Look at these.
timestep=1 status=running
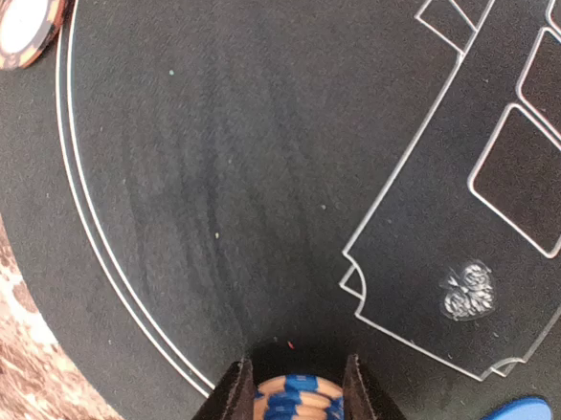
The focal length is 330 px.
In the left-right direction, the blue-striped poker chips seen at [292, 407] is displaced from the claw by 2 mm to the left.
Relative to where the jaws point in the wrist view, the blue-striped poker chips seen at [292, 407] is 7 mm down.
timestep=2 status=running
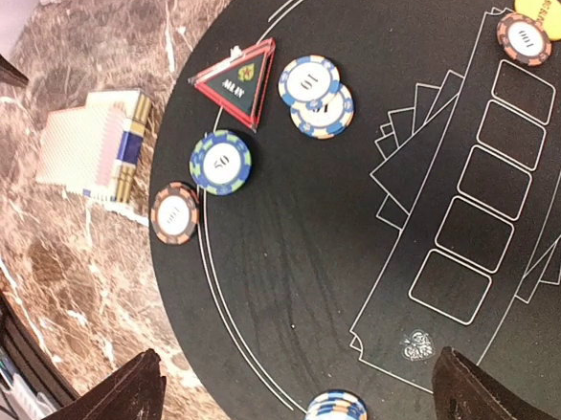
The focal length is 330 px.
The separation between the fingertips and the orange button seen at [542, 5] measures 293 mm.
